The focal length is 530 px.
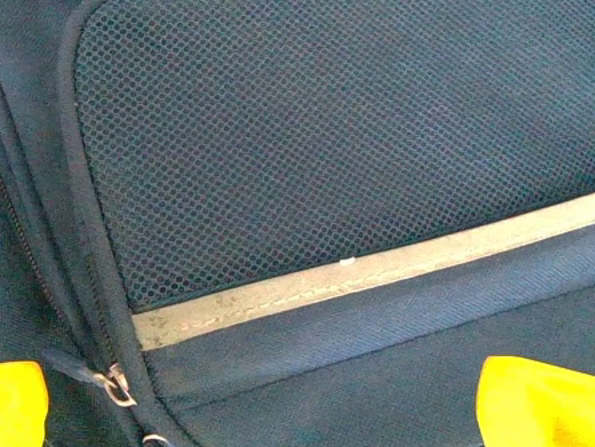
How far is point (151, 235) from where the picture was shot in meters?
0.133

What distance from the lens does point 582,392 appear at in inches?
3.13

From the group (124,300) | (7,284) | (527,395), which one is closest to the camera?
(527,395)

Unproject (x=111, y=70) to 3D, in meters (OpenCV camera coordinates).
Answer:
(-0.050, -0.041, 0.136)

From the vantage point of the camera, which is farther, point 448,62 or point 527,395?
point 448,62

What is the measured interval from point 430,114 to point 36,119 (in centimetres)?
12.2

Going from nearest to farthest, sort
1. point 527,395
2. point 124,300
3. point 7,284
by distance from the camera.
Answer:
point 527,395
point 124,300
point 7,284

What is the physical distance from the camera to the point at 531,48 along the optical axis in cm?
18.5

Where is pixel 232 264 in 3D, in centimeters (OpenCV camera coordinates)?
(-1.7, 1.1, 14.0)

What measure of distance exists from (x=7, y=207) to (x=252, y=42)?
0.090m

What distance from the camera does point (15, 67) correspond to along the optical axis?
0.149 meters

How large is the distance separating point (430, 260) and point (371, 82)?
57 millimetres

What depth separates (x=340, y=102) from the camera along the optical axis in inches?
6.22

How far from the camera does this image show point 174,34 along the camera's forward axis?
14.2 cm

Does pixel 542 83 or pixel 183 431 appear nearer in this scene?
pixel 183 431

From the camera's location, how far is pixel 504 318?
0.165 meters

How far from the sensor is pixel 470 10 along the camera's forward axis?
178 millimetres

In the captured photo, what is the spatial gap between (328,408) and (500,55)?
0.421 ft

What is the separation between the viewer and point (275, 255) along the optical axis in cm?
14.4

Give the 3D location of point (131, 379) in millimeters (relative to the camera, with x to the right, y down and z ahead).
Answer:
(-41, 38, 127)

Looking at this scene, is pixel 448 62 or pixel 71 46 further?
pixel 448 62

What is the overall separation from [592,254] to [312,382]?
3.92 inches

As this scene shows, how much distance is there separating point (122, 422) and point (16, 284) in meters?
0.054
